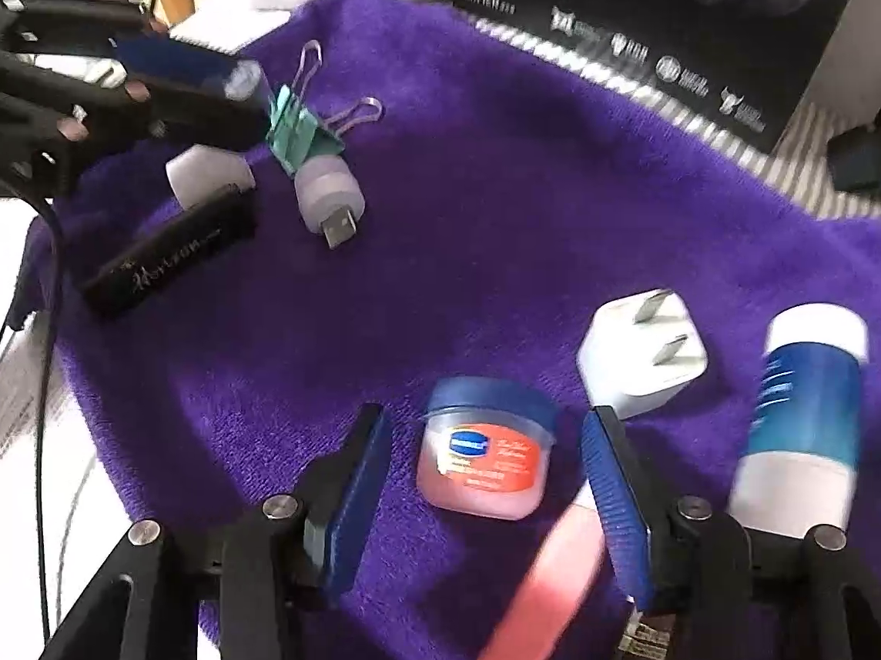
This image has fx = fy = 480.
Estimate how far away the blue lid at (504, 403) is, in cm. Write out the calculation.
Real size ~ 3.4 cm
Endpoints: (432, 392), (557, 411)
Size in pixels = sqrt((557 - 432)**2 + (411 - 392)**2) = 126 px
Depth = focal length * real size / size in pixels = 480 * 3.4 / 126 = 13.0 cm
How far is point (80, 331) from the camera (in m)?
0.122
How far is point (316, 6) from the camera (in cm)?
20.5
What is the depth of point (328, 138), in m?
0.177
